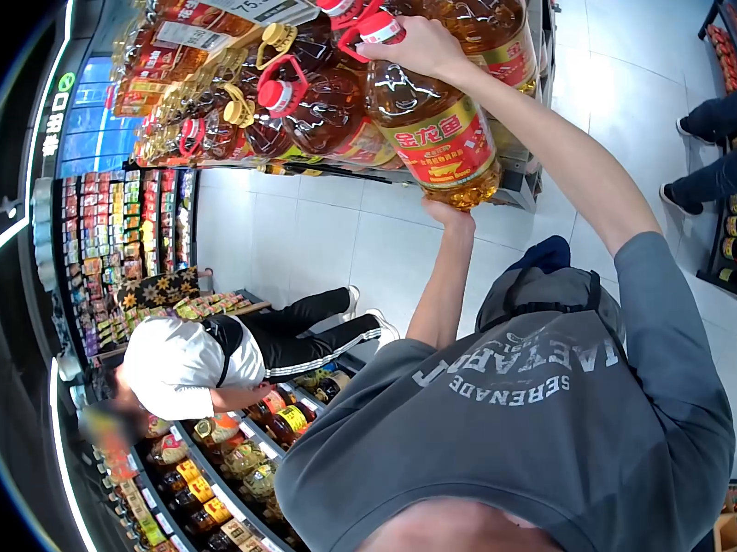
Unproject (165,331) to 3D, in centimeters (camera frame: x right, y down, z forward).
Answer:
(-78.9, 20.1, 86.5)

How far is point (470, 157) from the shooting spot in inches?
14.19

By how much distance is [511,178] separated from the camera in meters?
0.48

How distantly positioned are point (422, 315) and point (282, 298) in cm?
230.3

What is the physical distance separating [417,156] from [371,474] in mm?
386

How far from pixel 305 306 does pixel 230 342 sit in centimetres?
58.2

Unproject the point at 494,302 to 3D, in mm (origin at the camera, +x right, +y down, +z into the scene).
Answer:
(244, 51, 512)

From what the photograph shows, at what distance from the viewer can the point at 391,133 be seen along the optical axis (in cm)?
34.9

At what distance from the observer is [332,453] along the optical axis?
198 millimetres

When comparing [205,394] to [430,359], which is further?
[205,394]

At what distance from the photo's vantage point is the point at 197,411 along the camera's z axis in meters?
0.77

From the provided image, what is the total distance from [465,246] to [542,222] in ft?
3.21

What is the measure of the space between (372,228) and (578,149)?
5.066ft

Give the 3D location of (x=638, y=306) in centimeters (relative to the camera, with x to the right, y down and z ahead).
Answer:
(21.0, 2.3, 14.4)

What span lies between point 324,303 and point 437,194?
1281 millimetres

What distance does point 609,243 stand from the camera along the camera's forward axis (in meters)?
0.19

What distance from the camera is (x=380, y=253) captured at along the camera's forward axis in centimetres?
170.3

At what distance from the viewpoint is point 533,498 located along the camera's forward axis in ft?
0.35

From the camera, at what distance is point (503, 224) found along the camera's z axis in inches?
52.08
